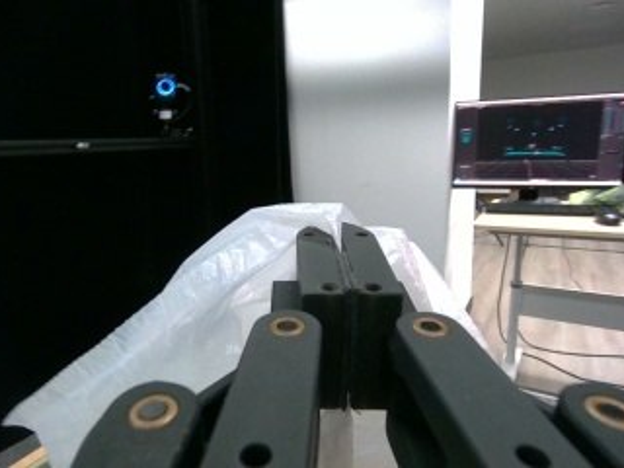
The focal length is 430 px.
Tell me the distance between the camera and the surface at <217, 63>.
161 centimeters
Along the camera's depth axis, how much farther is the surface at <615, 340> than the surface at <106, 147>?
83 centimeters
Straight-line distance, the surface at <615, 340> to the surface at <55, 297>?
241 centimeters
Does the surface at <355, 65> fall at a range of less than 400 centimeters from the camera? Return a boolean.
True
